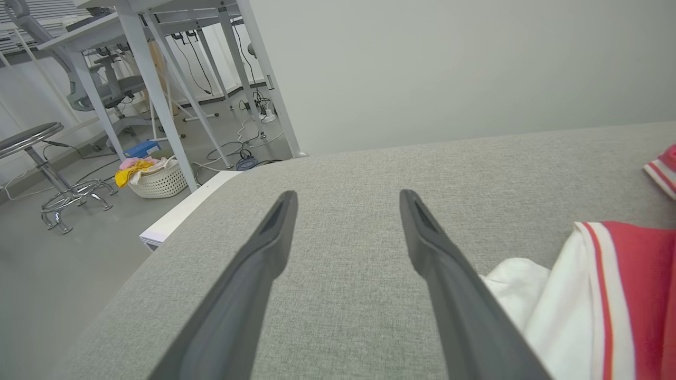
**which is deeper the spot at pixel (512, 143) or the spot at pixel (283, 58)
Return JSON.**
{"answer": "spot at pixel (283, 58)"}

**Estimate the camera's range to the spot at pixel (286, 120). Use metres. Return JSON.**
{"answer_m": 0.671}

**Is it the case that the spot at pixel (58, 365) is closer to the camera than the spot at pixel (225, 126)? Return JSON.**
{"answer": true}

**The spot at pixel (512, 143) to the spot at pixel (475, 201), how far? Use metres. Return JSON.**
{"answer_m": 0.143}

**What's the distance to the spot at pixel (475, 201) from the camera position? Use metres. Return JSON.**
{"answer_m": 0.237}

